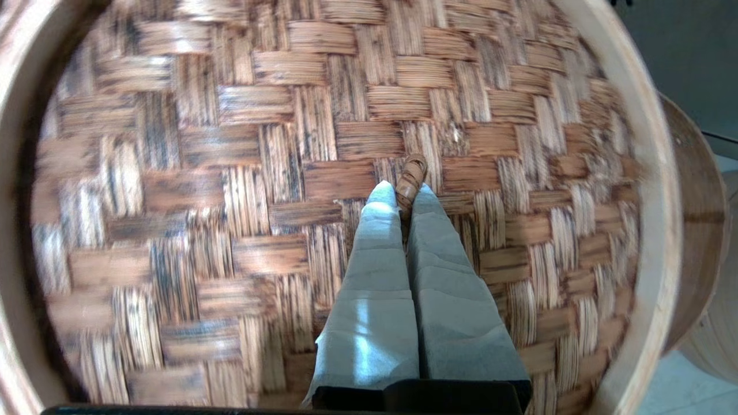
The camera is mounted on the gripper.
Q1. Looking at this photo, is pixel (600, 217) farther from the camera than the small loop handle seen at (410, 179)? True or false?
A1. true

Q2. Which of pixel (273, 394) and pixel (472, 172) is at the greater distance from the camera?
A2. pixel (472, 172)

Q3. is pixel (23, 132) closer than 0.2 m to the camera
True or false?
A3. true

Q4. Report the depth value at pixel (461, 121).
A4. about 0.162 m

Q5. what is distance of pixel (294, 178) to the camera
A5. about 0.147 m

